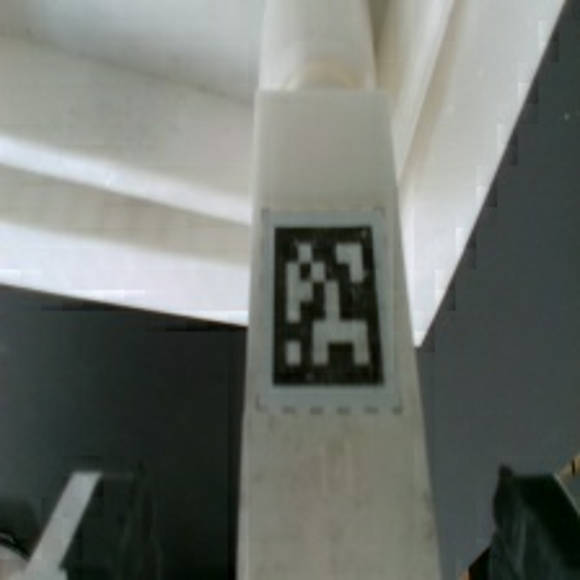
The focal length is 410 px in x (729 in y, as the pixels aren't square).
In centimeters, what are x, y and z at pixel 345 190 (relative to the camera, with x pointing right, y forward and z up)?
(1.2, 9.3, 1.2)

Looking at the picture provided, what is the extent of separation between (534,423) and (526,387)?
2.9cm

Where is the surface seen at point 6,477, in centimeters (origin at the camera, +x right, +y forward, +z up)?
(-21.8, 31.0, -8.2)

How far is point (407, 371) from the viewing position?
7.9cm

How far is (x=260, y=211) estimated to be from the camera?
0.302 ft

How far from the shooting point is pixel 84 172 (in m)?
0.129

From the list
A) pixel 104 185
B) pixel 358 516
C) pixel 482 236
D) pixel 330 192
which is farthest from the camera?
pixel 482 236

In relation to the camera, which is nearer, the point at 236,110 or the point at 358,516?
the point at 358,516

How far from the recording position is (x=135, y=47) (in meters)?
0.136

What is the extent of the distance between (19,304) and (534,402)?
277 millimetres

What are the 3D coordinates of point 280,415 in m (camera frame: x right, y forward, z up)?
(-0.002, 0.077, -0.014)

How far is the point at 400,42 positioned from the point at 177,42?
0.070 meters

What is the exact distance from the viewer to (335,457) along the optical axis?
0.074 metres

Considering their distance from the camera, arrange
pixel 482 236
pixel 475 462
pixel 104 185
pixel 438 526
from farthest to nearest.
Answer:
pixel 438 526
pixel 475 462
pixel 482 236
pixel 104 185

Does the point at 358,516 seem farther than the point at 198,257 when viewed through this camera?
No

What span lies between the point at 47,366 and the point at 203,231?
147mm

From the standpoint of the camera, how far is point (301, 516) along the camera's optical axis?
0.232 feet

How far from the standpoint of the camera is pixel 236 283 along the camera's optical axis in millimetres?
145

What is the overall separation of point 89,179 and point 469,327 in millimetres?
170

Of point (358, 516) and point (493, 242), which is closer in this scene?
point (358, 516)

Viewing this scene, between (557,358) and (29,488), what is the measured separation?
0.365 meters

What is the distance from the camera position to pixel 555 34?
130 millimetres

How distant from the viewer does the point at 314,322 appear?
83mm
